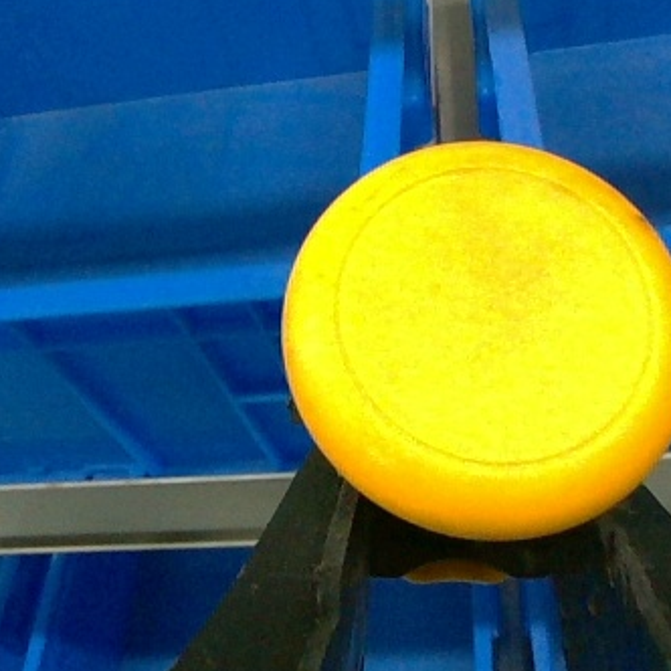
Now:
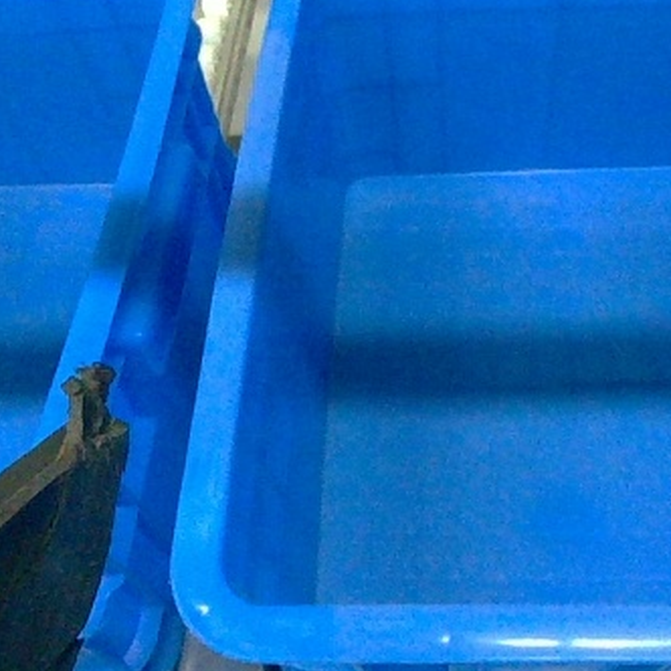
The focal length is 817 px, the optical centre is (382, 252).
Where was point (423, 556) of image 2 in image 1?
hidden
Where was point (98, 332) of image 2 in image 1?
[395, 89]
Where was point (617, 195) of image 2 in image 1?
out of view
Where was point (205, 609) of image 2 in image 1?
hidden
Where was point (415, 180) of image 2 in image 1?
[581, 51]
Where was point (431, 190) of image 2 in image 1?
[598, 57]
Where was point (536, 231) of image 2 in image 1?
out of view
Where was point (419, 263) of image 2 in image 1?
[598, 115]
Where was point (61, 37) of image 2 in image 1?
out of view
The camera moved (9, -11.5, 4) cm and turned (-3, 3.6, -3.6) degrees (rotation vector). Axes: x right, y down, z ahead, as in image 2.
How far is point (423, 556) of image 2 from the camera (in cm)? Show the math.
In image 1: hidden, so can't triangulate
Depth ≈ 39.2 cm
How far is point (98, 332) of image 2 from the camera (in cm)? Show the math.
In image 1: (395, 89)
Lens distortion: small
Corrected for the turn = (395, 89) rotated by (3, -3.6, 3.6) degrees = (355, 43)
Disparity in y = 43 - 332 = -289 px
Pixels from centre = 43 - 252 = -209 px
Depth = (focal length × move down - pixels from centre × move ahead) / disparity = (817 × (-11.5) - (-209) × 4) / (-289) = (-9395.5 - (-836)) / (-289) = -8559.5 / (-289) = 29.6 cm
